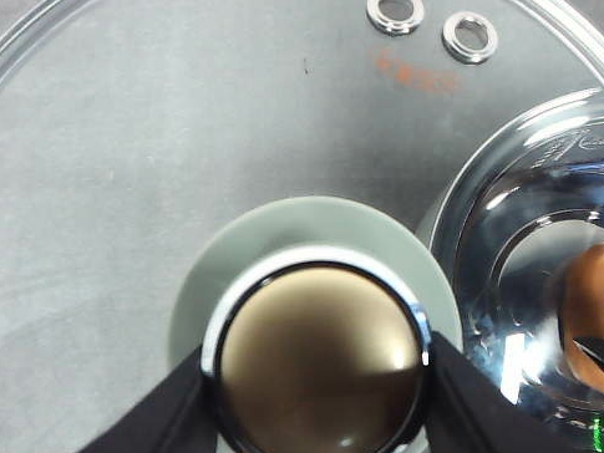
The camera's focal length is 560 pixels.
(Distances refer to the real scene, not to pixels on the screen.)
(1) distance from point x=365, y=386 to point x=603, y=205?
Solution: About 332 mm
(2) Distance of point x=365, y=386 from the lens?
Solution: About 105 mm
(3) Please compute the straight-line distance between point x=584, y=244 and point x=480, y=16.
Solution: About 225 mm
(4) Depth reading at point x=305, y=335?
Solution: About 105 mm
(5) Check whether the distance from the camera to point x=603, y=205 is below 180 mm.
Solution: No
